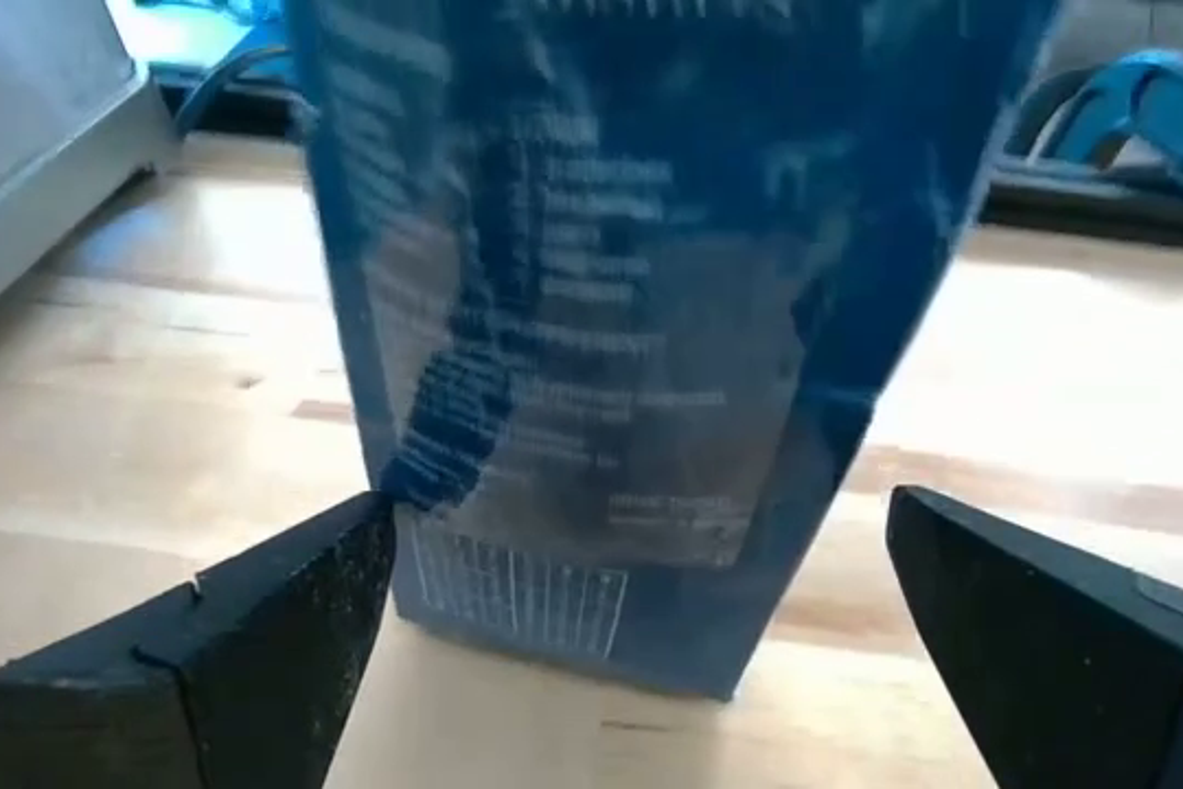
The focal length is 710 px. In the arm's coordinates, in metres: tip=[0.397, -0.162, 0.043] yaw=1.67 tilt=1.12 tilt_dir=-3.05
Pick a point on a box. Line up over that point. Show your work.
Box: at (610, 329)
Going straight down, the gripper lands at: (646, 516)
Error right in the image ~ -0.007 m
Error up in the image ~ -0.004 m
Image right, in the arm's axes = (cos(yaw), sin(yaw)) = (cos(1.67), sin(1.67)) = (-0.099, 0.995)
Image up, in the arm's axes = (-sin(yaw), cos(yaw)) = (-0.995, -0.099)
Move = error right * image right + error up * image up = -0.007 * (-0.099, 0.995) + (-0.004) * (-0.995, -0.099) = (0.005, -0.007) m
Goal = tip + move = (0.397, -0.162) + (0.005, -0.007) = (0.402, -0.169) m
Distance to move = sqrt(0.005**2 + (-0.007)**2) = 0.009 m
Lined up already (within 0.02 m)? 0.009 < 0.02, so yes
